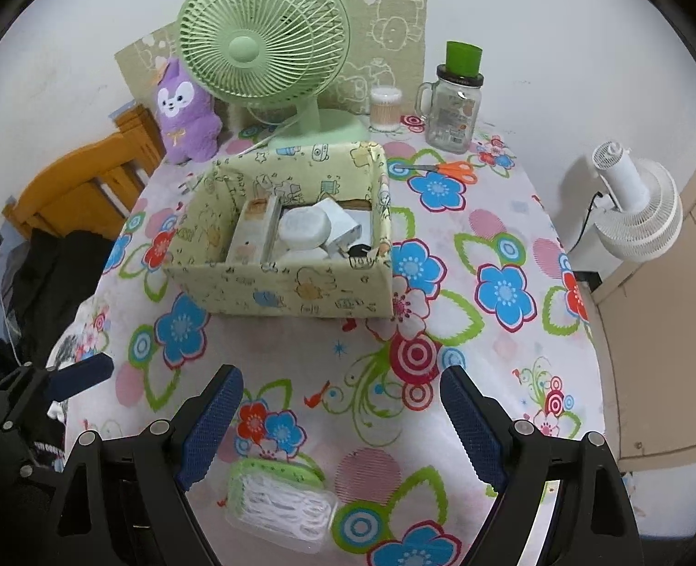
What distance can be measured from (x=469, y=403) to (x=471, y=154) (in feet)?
1.49

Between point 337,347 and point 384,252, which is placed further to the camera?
point 337,347

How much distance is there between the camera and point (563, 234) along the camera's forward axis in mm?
767

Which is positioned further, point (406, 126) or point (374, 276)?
point (406, 126)

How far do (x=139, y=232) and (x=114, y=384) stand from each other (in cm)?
25.5

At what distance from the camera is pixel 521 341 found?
256 mm

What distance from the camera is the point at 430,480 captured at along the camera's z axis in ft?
0.65

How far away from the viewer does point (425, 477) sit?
0.660 ft

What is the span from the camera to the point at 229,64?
0.23 meters

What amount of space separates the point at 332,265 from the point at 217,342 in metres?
0.17

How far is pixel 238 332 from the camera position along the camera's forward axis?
281 mm

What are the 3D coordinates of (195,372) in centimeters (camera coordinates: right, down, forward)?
(-16.3, 9.5, 26.0)

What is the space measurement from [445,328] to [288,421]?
0.18 m

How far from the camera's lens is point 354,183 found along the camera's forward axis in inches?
12.15

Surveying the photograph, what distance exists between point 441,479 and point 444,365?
11.0 centimetres

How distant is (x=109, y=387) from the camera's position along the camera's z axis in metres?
0.25

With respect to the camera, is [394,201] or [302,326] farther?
[394,201]

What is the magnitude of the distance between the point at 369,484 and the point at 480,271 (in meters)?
0.25

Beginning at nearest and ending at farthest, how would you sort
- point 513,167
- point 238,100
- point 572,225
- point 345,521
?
point 345,521 < point 238,100 < point 513,167 < point 572,225

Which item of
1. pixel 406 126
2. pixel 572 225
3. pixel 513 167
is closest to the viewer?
pixel 513 167

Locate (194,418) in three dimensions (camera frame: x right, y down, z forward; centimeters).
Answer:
(-4.9, 4.3, 7.3)

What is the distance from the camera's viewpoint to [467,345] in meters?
0.26

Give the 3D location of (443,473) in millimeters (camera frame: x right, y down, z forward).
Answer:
(87, 169, 201)
